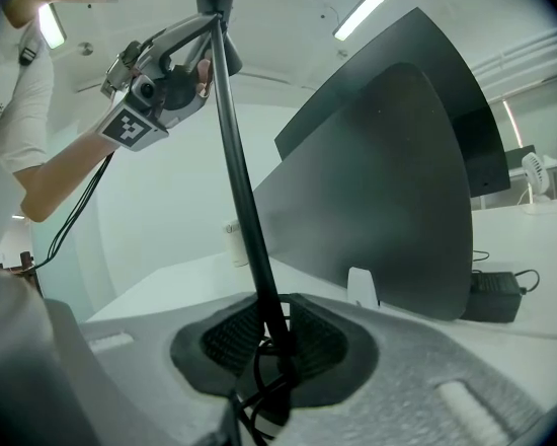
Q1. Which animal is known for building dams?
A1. The beaver

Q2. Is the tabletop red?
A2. No, the tabletop is white.

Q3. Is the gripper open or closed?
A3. Can't tell from this view

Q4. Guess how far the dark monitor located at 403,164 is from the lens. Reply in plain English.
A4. The depth is 11.0 cm.

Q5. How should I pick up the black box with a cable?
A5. Grip it by its body and avoid tugging on the cable.

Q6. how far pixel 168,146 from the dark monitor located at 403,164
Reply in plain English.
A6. approx 200.9 cm

